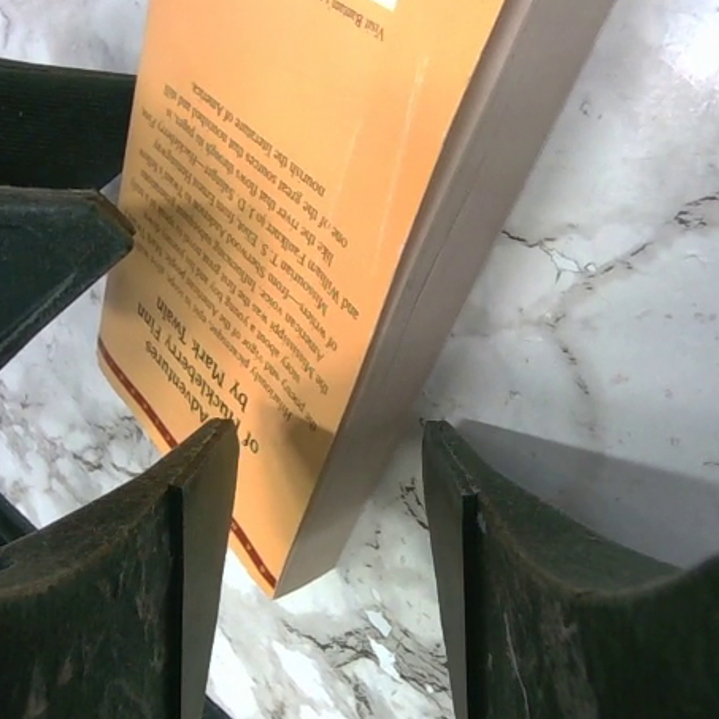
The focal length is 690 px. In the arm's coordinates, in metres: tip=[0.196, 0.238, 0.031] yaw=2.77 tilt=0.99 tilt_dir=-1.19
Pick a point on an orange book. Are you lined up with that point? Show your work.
Orange book: at (335, 75)
Spot straight below the gripper: (325, 433)
Offset right in the image ~ 0.010 m
Offset up in the image ~ 0.070 m
Image right, in the arm's axes = (cos(yaw), sin(yaw)) = (cos(2.77), sin(2.77)) = (-0.932, 0.363)
Image up, in the arm's axes = (-sin(yaw), cos(yaw)) = (-0.363, -0.932)
Move = offset right * image right + offset up * image up = 0.010 * (-0.932, 0.363) + 0.070 * (-0.363, -0.932) = (-0.035, -0.062) m
Target = tip + move = (0.196, 0.238) + (-0.035, -0.062) = (0.161, 0.176) m
Distance to move = sqrt((-0.035)**2 + (-0.062)**2) = 0.071 m
Lined up (within 0.02 m)? 0.071 >= 0.02, so no
